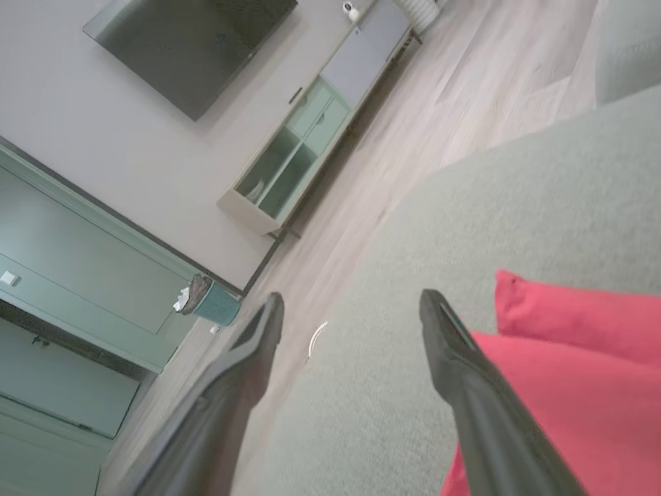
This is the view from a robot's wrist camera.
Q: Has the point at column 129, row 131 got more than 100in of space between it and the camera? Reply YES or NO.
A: NO
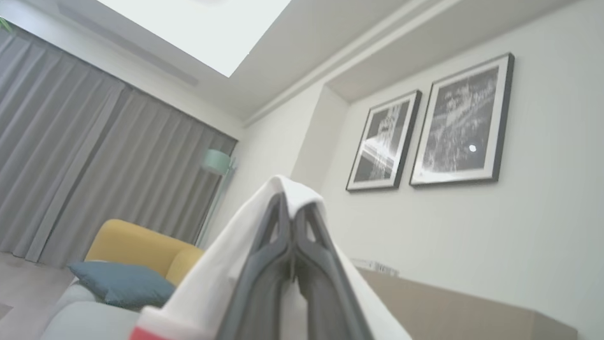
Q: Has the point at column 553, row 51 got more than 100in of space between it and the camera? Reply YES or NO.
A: NO
